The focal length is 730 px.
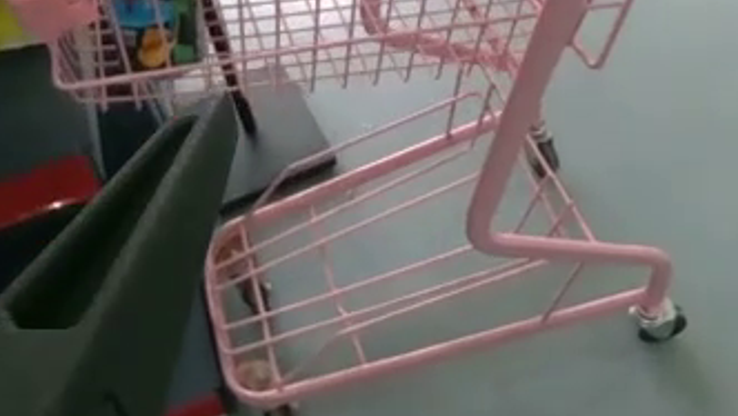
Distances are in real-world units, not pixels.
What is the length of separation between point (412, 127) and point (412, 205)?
18.1 centimetres

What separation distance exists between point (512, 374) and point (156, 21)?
0.751m

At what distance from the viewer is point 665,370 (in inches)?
41.48

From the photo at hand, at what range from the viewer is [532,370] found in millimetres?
1073

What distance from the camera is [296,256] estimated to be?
46.12 inches

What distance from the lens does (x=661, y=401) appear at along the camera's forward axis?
102.8cm

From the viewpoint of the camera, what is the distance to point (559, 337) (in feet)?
3.603

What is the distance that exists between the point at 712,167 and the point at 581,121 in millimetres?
252

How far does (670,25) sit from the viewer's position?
1477 millimetres

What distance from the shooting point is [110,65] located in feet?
1.831

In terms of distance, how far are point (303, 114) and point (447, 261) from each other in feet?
1.378

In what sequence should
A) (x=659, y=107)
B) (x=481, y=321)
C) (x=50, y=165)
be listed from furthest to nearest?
(x=659, y=107) > (x=481, y=321) > (x=50, y=165)

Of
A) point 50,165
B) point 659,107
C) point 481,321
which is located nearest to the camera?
point 50,165

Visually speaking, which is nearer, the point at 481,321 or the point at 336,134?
the point at 481,321

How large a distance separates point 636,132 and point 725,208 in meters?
0.215

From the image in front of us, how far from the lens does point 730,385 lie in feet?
3.382

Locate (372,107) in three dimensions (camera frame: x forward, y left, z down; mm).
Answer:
(1379, -8, -189)

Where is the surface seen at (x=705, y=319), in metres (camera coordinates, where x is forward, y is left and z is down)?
(1.096, -0.518, 0.173)

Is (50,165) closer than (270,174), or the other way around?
(50,165)

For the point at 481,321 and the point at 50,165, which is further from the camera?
the point at 481,321

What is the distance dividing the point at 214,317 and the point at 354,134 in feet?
1.566

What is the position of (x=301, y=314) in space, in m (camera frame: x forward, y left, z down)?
(1.106, 0.096, 0.154)

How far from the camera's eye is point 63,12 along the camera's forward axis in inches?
18.19
